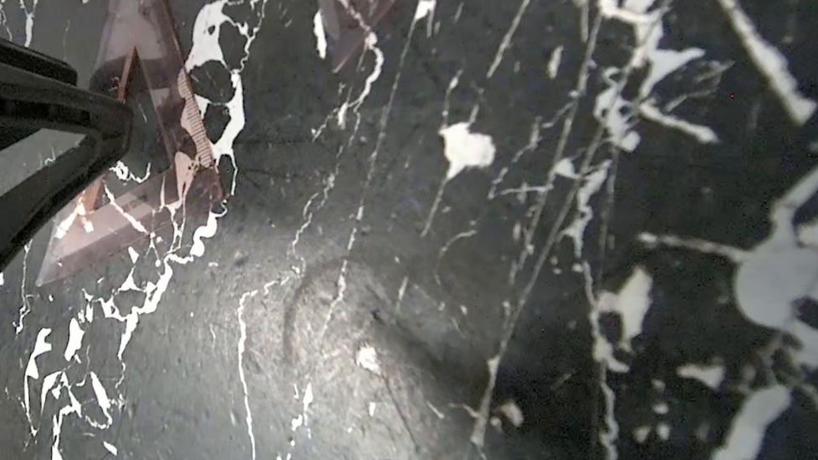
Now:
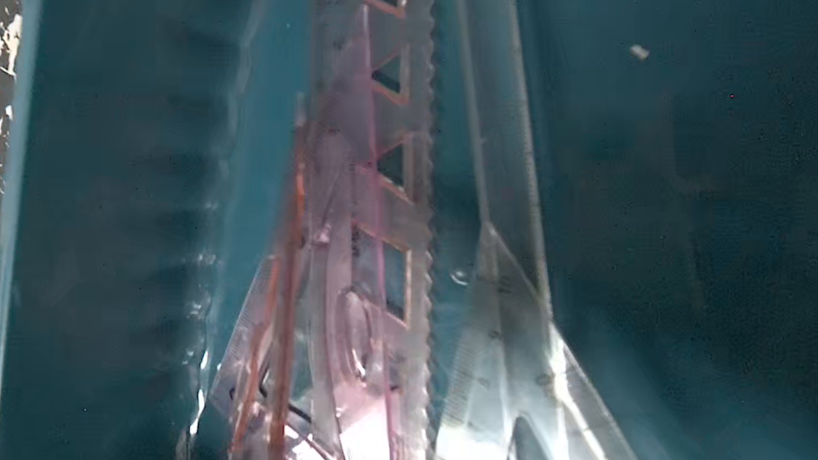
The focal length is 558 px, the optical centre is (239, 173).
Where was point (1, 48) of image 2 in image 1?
out of view
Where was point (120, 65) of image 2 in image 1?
out of view
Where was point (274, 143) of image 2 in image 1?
out of view
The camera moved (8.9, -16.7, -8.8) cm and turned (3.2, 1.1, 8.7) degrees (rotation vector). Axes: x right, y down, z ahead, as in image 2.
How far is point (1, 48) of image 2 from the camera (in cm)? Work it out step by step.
Match in image 1: out of view, so can't triangulate
Depth by eye: about 23.4 cm
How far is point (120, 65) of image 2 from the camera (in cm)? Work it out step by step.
Match in image 1: out of view, so can't triangulate
Depth by eye: about 12.8 cm
